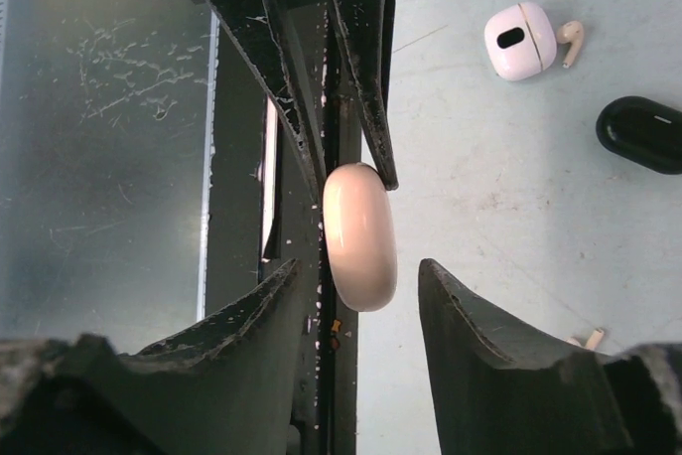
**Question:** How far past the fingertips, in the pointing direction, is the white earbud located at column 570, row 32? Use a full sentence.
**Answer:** Measured along the approach axis, the fingertips are short of the white earbud located at column 570, row 32 by 21.1 cm.

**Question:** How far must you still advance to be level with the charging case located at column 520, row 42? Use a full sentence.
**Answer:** The forward distance from the fingertips along the gripper's pointing direction to the charging case located at column 520, row 42 is 20.5 cm.

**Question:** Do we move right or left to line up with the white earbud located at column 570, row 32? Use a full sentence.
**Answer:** To bring the tool in line with the white earbud located at column 570, row 32, nudge it right.

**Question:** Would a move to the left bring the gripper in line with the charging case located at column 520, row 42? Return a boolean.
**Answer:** False

